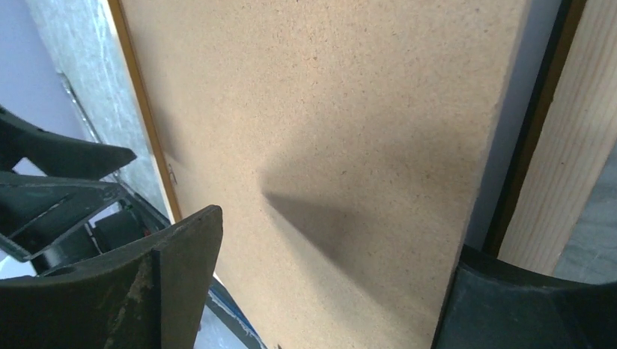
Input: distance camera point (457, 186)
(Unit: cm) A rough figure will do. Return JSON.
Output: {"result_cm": 8}
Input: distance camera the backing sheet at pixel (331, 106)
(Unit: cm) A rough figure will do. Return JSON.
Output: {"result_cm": 10}
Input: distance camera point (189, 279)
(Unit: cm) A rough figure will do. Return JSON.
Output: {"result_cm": 11}
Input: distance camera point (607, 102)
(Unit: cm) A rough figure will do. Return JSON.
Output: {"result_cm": 9}
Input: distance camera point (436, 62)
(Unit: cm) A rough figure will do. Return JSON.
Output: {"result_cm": 7}
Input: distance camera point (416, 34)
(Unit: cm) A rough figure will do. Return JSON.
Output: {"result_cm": 7}
